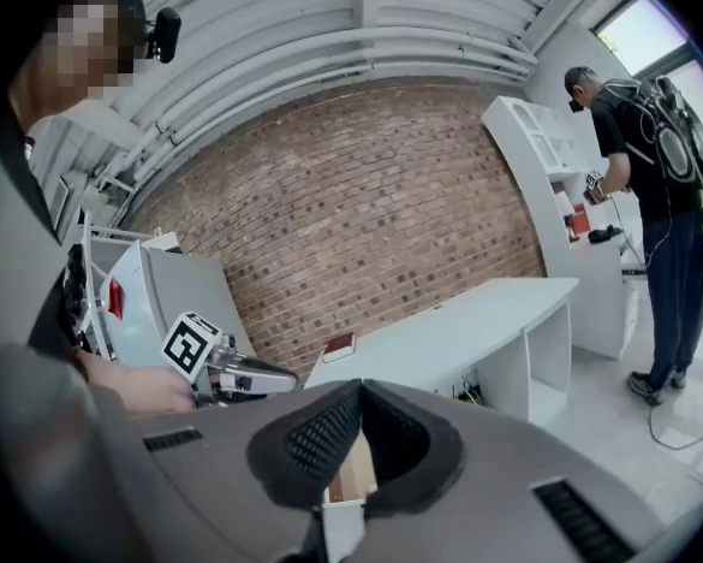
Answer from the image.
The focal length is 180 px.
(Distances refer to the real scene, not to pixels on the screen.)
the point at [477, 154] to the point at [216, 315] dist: 76.8 inches
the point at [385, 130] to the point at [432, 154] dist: 13.9 inches
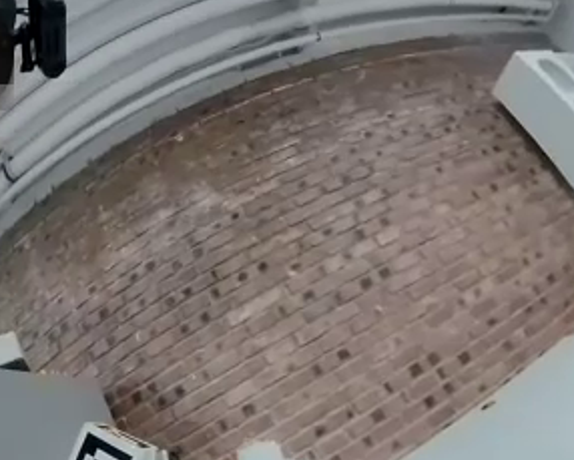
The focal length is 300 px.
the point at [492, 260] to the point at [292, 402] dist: 36.0 inches
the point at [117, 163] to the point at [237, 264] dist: 33.5 inches
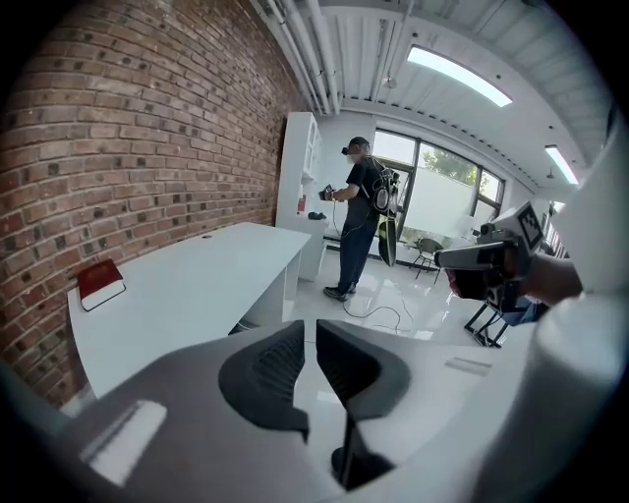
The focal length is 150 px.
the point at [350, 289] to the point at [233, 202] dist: 58.1 inches
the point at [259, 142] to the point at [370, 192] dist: 41.5 inches
